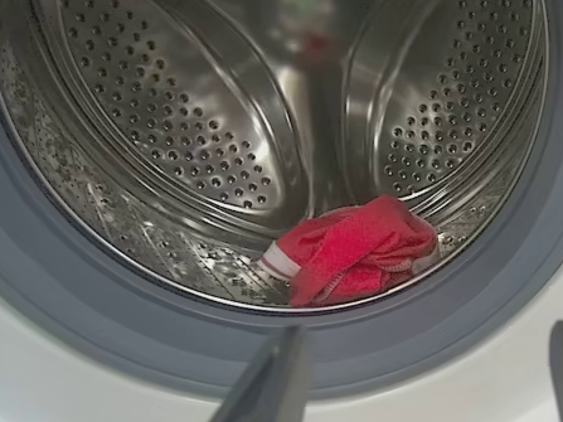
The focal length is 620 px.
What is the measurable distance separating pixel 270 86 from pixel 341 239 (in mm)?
297

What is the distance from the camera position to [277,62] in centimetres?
63.9

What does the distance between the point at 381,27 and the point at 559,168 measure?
0.347m

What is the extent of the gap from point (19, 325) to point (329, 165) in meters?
0.385

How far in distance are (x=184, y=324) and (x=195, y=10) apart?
1.139ft

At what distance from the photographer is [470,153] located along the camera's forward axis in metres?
0.606

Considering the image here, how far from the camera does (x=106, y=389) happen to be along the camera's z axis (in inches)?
14.18

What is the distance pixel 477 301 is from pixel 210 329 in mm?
158

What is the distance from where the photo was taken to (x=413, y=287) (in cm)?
36.7

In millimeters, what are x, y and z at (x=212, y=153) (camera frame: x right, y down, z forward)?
(-66, -57, 662)

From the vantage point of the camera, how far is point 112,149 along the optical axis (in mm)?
628

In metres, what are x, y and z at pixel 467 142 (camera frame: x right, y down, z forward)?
(0.190, -0.070, 0.611)

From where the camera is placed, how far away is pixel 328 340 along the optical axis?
364mm

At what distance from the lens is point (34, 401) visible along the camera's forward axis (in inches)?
14.38

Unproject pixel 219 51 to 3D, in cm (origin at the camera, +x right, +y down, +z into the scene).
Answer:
(-5.6, -15.4, 63.4)

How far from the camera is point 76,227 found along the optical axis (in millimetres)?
388

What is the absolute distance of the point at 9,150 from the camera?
1.166 feet

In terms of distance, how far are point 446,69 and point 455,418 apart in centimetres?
35.4
